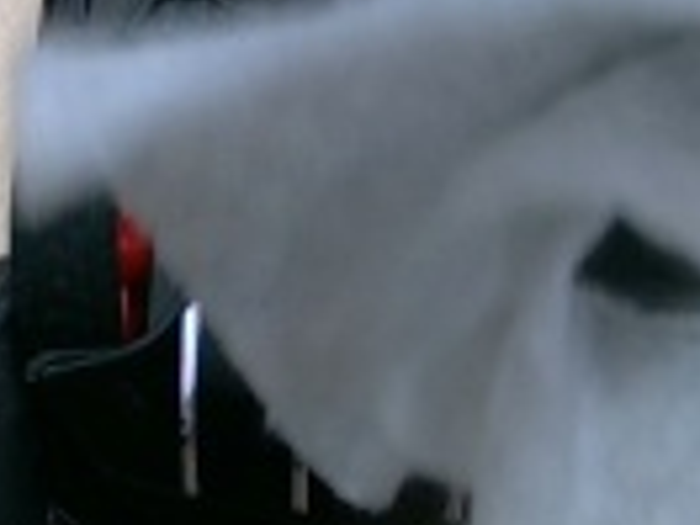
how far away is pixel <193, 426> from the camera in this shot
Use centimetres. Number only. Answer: 8.4
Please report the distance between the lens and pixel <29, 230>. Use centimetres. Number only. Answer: 8.8
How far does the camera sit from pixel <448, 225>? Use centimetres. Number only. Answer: 6.3
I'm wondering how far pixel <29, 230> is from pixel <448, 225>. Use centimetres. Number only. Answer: 3.9
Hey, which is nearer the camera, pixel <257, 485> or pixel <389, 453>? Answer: pixel <389, 453>
